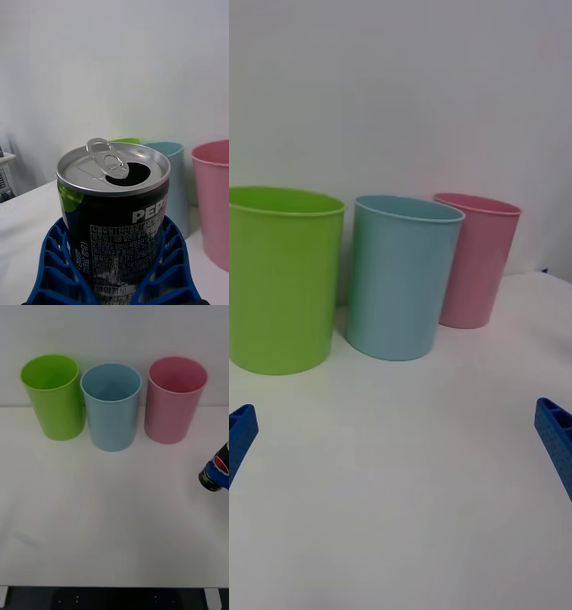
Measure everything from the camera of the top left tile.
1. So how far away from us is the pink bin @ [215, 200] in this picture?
I'd estimate 0.317 m.
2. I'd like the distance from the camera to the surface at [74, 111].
The camera is 0.880 m from the surface at [74, 111].
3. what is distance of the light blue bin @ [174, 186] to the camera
I'd say 0.413 m.
